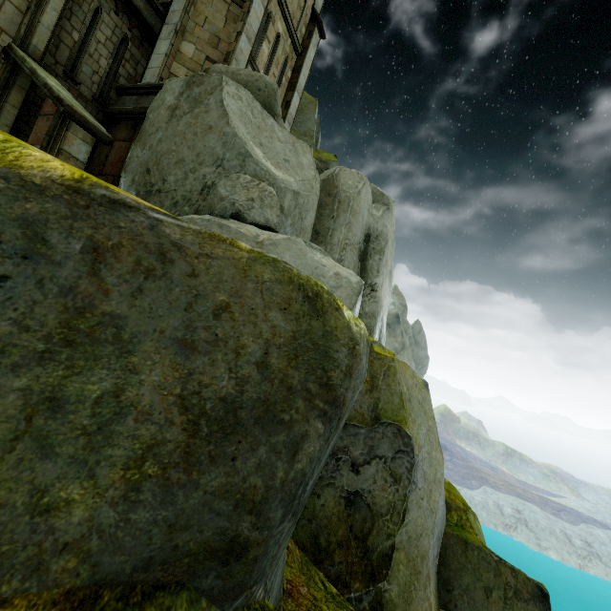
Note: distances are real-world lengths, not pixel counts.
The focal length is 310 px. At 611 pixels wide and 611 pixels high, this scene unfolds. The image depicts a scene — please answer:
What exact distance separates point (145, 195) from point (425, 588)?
11.8 metres

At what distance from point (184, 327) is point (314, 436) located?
574mm

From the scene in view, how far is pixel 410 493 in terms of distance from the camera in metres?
8.20

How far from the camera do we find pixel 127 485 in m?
0.81

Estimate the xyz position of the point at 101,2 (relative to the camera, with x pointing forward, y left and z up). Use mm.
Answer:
(9219, 6151, 9147)

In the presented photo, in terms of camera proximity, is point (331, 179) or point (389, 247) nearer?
point (331, 179)

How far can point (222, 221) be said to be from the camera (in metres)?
6.01

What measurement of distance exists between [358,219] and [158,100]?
7580 mm

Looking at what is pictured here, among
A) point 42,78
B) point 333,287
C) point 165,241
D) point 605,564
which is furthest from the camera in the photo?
point 605,564

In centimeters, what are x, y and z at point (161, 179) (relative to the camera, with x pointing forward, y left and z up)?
(753, 354, 309)

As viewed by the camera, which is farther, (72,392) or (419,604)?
(419,604)

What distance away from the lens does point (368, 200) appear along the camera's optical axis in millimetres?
13156

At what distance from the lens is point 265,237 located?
236 inches

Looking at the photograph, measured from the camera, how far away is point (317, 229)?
37.2 feet

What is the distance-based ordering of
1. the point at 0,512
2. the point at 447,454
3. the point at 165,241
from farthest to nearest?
the point at 447,454
the point at 165,241
the point at 0,512

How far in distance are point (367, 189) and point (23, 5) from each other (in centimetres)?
1111

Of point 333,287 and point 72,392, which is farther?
point 333,287

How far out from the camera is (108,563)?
2.44ft

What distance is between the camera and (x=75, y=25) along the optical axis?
877cm

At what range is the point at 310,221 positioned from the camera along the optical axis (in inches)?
387

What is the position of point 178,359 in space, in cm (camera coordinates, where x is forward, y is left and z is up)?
(95, 40, -17)

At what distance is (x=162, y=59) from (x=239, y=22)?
10.9 feet

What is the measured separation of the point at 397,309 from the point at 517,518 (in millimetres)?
37144
